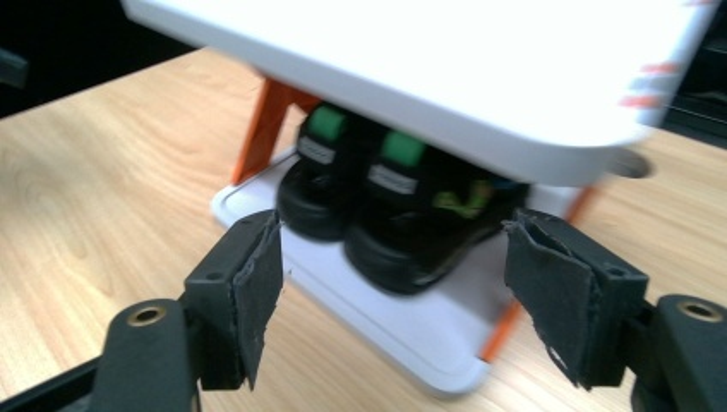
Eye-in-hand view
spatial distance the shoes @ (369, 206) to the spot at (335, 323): 8.0 centimeters.
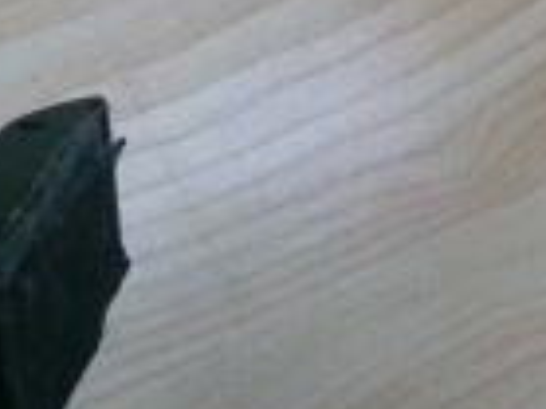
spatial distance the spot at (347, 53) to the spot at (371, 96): 1.3 centimeters.
